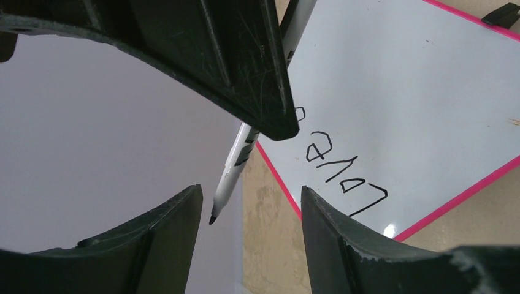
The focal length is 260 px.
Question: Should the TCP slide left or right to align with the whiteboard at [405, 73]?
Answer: right

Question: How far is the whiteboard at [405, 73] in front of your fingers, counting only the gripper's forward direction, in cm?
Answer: 17.6cm

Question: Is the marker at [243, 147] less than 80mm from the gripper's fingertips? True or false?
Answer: true

